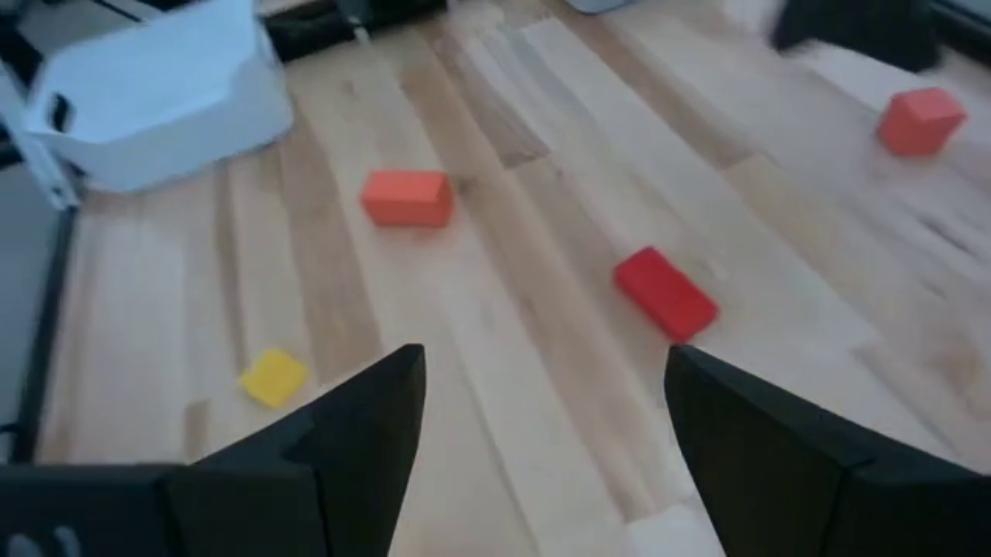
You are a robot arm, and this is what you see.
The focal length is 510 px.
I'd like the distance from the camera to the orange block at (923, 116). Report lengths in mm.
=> 321 mm
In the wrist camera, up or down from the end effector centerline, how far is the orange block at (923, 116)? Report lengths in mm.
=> 42 mm up
